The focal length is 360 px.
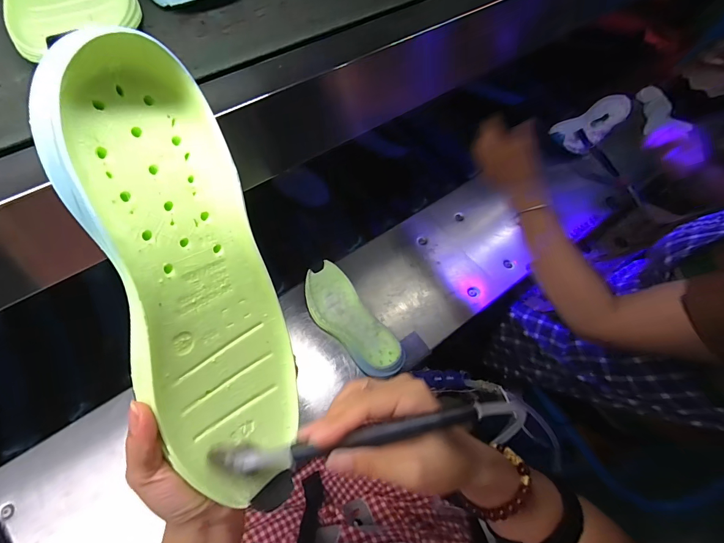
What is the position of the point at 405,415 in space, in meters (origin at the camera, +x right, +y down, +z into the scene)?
(0.026, 0.092, 0.235)

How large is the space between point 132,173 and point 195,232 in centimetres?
4.7

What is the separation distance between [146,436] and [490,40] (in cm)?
87.8

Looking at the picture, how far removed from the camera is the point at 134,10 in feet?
1.017

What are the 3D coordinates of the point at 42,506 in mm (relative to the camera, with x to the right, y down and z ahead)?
(-451, 330, 480)

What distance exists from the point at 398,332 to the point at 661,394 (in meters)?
0.425

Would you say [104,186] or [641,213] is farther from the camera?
[641,213]

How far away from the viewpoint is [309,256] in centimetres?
75.9

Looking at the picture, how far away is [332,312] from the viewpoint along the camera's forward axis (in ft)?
2.073

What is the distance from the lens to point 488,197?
0.777 meters

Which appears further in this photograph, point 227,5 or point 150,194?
point 227,5

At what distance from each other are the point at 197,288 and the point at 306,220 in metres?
0.545

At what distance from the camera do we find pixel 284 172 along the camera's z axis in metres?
0.714

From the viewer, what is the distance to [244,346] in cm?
25.5

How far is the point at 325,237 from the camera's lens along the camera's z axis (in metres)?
0.771

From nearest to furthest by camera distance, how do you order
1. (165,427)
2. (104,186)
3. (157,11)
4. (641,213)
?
(104,186)
(165,427)
(157,11)
(641,213)

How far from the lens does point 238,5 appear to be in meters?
0.360

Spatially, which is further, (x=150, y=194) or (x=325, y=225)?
(x=325, y=225)

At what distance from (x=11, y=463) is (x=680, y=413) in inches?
41.25

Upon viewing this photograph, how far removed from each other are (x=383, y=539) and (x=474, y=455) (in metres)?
0.274

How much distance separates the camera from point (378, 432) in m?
0.230

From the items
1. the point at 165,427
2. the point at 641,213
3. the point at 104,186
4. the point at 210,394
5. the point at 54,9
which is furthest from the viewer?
the point at 641,213

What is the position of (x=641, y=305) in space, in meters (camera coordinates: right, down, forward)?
(0.363, 0.044, 0.501)
